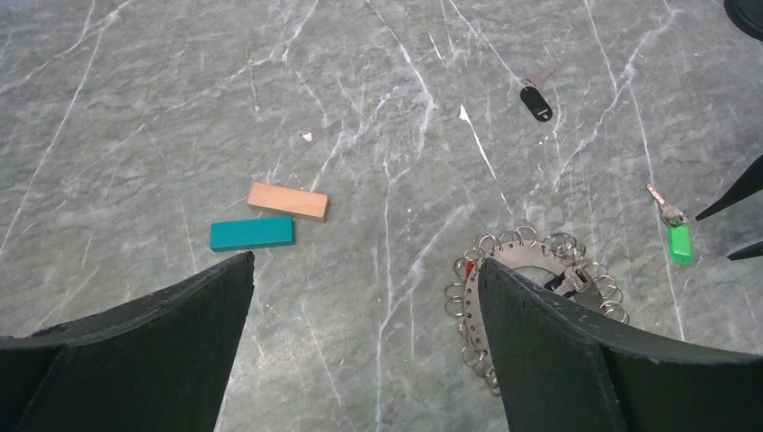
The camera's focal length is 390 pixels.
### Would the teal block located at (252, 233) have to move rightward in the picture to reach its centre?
Yes.

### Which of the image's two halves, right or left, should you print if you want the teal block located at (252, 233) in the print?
Left.

